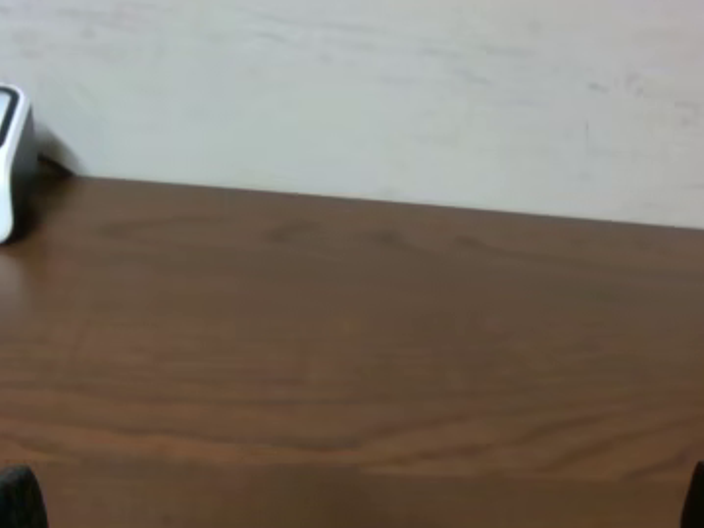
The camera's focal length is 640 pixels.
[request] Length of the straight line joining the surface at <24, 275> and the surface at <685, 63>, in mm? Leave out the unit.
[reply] 548
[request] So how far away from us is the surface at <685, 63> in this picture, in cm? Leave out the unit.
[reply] 54.6
